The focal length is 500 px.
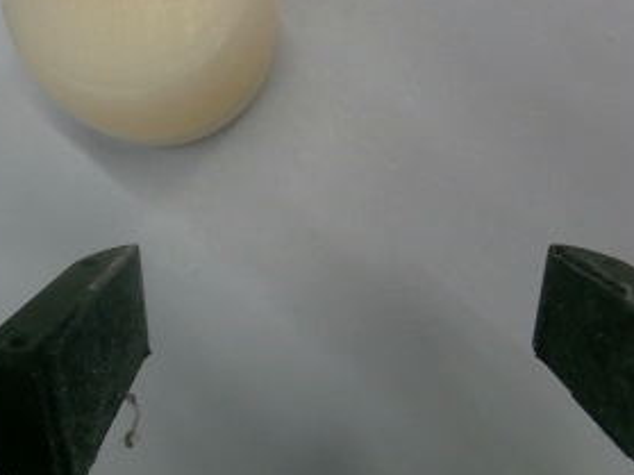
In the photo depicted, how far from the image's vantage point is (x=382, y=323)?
135mm

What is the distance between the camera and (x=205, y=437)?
0.434ft

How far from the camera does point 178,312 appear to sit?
13.7cm

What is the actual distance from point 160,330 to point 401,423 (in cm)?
7.0

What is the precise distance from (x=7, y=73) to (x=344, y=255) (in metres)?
0.116

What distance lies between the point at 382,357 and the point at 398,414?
0.051 ft

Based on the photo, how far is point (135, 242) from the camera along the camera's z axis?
0.140 metres

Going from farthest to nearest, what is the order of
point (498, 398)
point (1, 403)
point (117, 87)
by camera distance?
point (498, 398) > point (117, 87) > point (1, 403)

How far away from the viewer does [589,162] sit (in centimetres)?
13.8

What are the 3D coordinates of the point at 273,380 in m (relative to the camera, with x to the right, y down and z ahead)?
(-0.012, 0.039, 0.134)

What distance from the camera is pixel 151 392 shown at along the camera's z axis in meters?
0.134

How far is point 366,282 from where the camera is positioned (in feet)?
0.447

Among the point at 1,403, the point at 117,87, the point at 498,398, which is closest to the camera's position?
the point at 1,403

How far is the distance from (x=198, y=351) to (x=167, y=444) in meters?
0.027

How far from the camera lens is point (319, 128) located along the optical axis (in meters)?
0.142

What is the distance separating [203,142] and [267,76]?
0.088 ft

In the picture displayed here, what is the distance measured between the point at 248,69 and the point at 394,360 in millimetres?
84

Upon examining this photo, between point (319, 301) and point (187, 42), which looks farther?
point (319, 301)

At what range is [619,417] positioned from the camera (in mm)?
75

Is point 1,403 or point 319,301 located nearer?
point 1,403

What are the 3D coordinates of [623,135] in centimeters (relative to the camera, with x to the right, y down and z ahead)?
(8.5, -2.8, 13.9)

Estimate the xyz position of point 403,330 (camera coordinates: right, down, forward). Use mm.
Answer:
(23, 25, 134)
